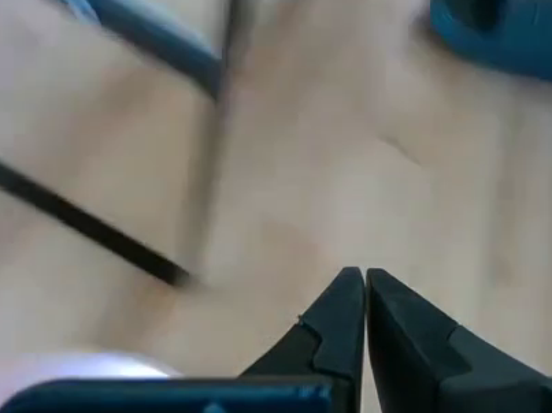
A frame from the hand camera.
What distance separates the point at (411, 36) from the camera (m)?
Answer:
0.355
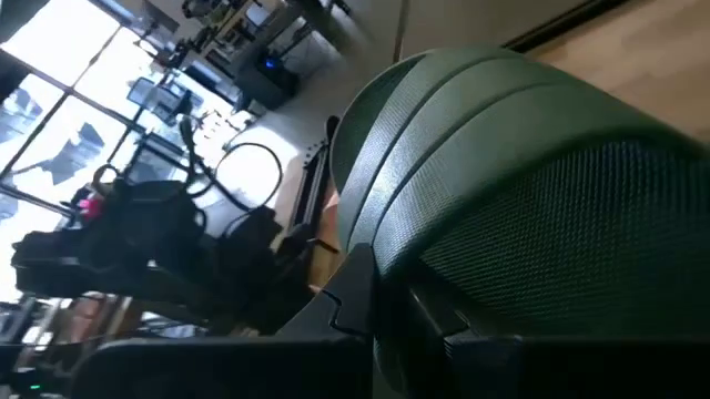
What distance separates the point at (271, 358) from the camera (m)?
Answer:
0.034
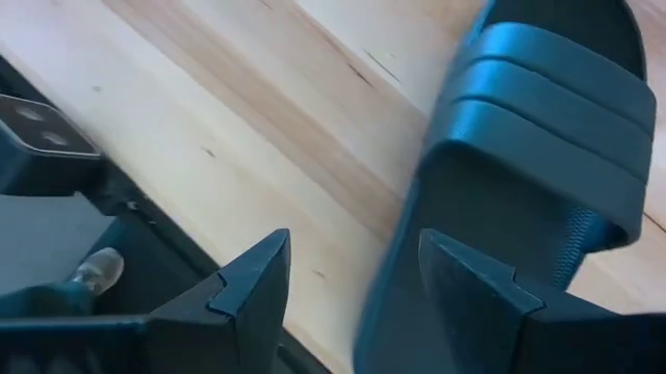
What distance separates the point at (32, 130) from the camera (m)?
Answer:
0.155
